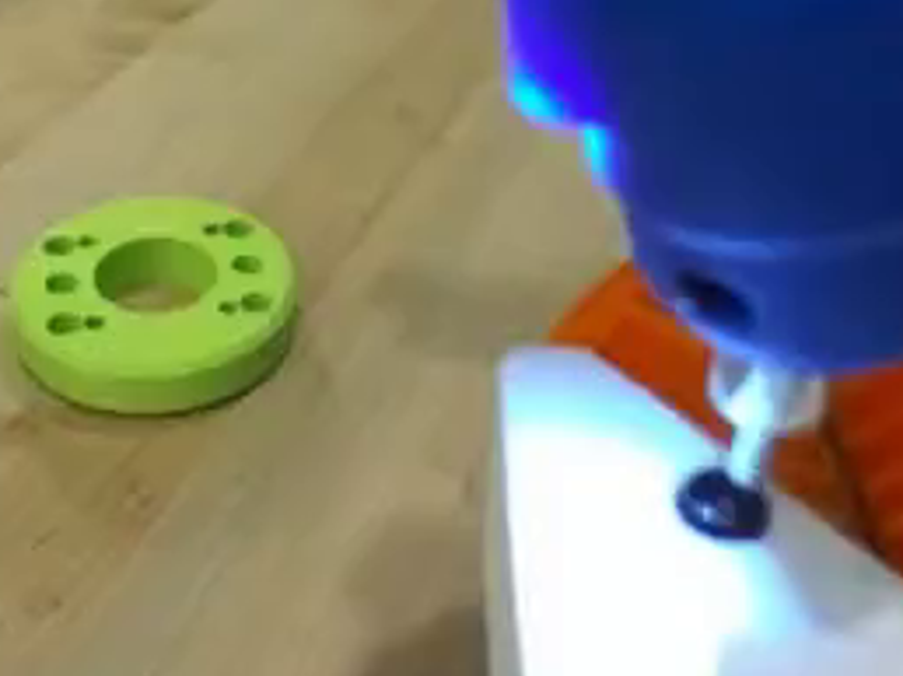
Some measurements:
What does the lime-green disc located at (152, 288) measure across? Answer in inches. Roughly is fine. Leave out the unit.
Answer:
3
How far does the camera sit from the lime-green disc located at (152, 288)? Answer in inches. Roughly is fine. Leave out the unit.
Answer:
16
